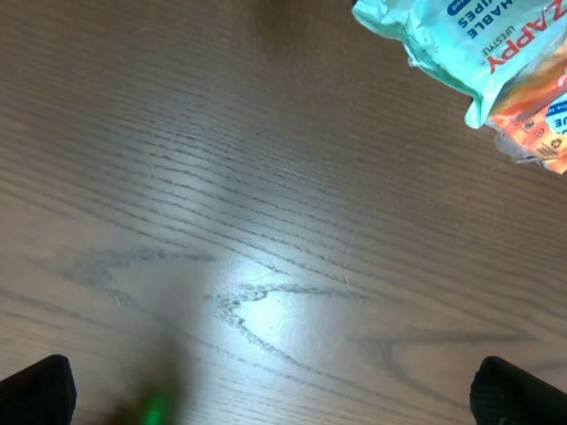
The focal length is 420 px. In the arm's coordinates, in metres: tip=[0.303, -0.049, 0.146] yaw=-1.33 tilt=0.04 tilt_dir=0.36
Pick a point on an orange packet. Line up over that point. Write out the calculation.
Orange packet: at (563, 104)
Going straight down, the gripper lands at: (273, 178)
Error right in the image ≈ 0.131 m
Error up in the image ≈ 0.048 m
Image right, in the arm's axes = (cos(yaw), sin(yaw)) = (cos(-1.33), sin(-1.33)) = (0.238, -0.971)
Image up, in the arm's axes = (-sin(yaw), cos(yaw)) = (0.971, 0.238)
Move = error right × image right + error up × image up = 0.131 × (0.238, -0.971) + 0.048 × (0.971, 0.238) = (0.078, -0.116) m
Goal = tip + move = (0.303, -0.049) + (0.078, -0.116) = (0.381, -0.165) m
Distance to move = √(0.078² + (-0.116)²) = 0.140 m
Lined up already (within 0.02 m)? 0.140 ≥ 0.02, so no
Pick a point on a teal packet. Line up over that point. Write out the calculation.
Teal packet: at (475, 40)
Going straight down, the gripper lands at: (273, 178)
Error right in the image ≈ 0.083 m
Error up in the image ≈ 0.073 m
Image right, in the arm's axes = (cos(yaw), sin(yaw)) = (cos(-1.33), sin(-1.33)) = (0.238, -0.971)
Image up, in the arm's axes = (-sin(yaw), cos(yaw)) = (0.971, 0.238)
Move = error right × image right + error up × image up = 0.083 × (0.238, -0.971) + 0.073 × (0.971, 0.238) = (0.091, -0.063) m
Goal = tip + move = (0.303, -0.049) + (0.091, -0.063) = (0.394, -0.112) m
Distance to move = √(0.091² + (-0.063)²) = 0.111 m
Lined up already (within 0.02 m)? 0.111 ≥ 0.02, so no
